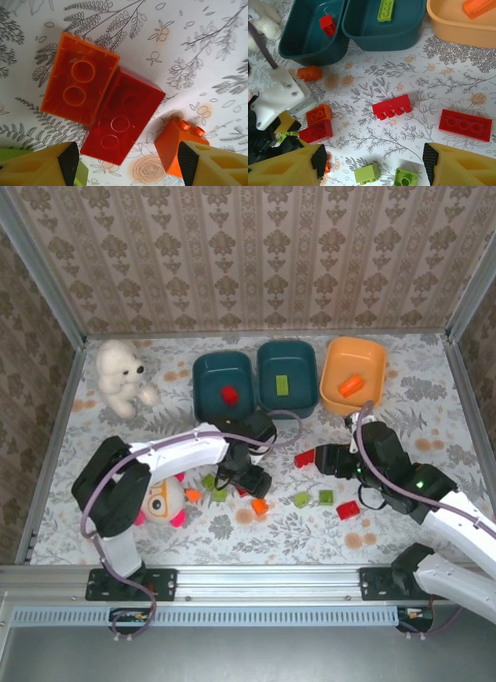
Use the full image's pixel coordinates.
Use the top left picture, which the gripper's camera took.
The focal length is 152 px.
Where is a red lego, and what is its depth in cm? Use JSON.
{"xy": [121, 117], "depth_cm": 9.8}
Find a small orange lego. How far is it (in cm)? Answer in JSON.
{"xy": [174, 145], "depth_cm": 10.9}
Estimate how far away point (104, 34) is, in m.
0.098
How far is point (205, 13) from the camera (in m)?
0.099
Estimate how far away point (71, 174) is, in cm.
8.5
